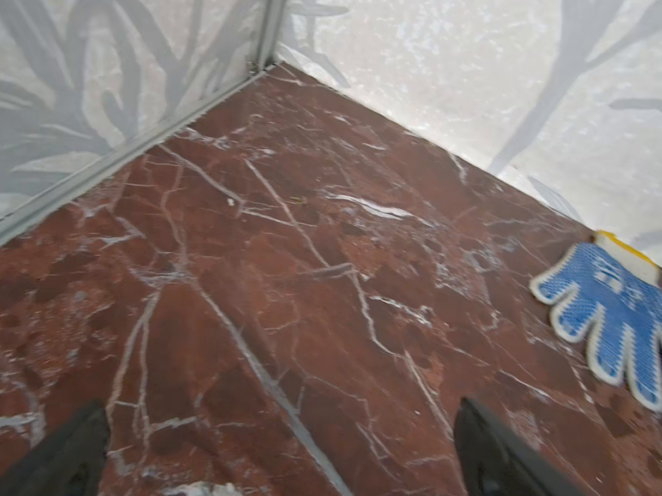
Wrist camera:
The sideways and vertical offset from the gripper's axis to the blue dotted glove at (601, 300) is 34 cm to the right and 17 cm down.
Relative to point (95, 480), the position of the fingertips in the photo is higher.
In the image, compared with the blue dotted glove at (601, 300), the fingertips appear lower.
